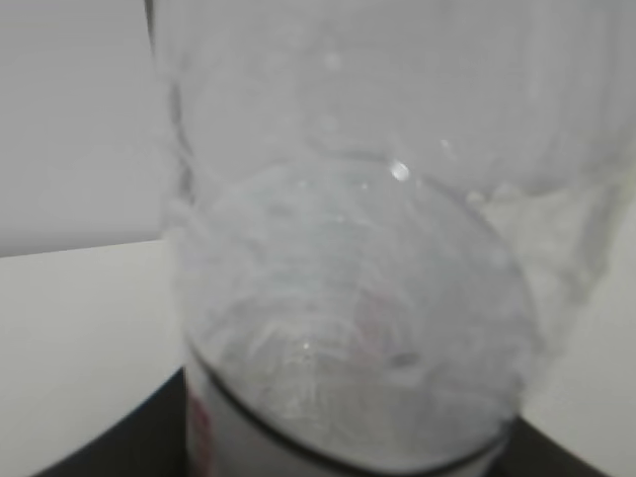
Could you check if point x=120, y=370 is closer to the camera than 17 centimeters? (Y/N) N.
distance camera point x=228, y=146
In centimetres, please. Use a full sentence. The range from the camera to point x=228, y=146 is 29.6 centimeters.
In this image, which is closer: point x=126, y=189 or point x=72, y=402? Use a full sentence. Depth-wise, of point x=126, y=189 and point x=72, y=402, the nearer is point x=72, y=402.
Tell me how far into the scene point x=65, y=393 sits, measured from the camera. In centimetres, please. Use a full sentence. The z-distance from the camera to point x=65, y=393 is 23.8 centimeters.
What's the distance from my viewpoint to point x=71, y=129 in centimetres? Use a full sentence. From where the picture was taken, point x=71, y=129 is about 29.1 centimeters away.
